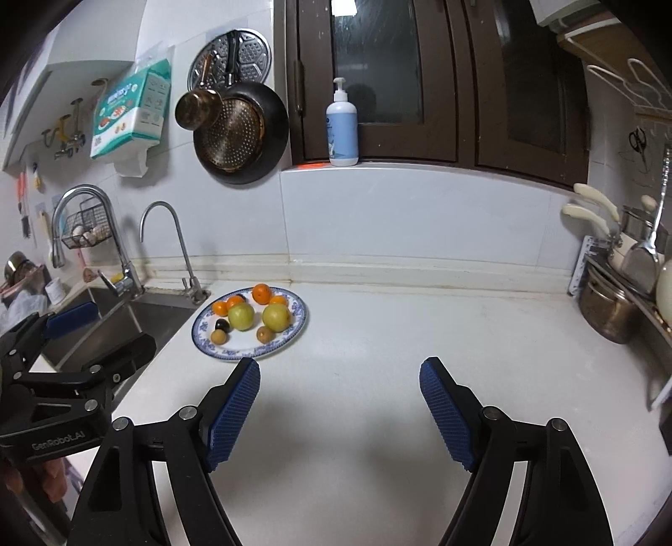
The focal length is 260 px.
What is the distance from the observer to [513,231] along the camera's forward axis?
46.2 centimetres

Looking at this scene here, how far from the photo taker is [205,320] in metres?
0.458

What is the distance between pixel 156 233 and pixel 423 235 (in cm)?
72.0

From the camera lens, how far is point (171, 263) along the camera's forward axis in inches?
25.27

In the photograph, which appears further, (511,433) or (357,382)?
(357,382)

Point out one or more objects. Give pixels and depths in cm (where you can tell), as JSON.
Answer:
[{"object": "steel pot", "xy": [605, 306]}, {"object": "plate", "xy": [293, 332], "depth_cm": 41.8}, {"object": "sink", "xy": [125, 319], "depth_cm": 51.0}]

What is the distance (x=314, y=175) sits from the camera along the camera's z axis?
1.572 feet

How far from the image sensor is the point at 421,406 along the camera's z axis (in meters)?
0.297

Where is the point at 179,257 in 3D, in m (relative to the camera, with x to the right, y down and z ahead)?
(-0.458, -0.089, 0.636)

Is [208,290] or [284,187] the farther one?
[208,290]

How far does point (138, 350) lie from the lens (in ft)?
0.359

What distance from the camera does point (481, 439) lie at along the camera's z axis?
6.3 cm

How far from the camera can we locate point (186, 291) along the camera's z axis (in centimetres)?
52.5

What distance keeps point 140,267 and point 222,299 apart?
1.467 ft

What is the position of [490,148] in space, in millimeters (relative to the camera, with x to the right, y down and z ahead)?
(333, -308, 438)

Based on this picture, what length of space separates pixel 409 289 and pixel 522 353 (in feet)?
0.899

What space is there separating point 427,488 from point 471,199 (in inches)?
19.38

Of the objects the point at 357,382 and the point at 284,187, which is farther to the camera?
the point at 284,187
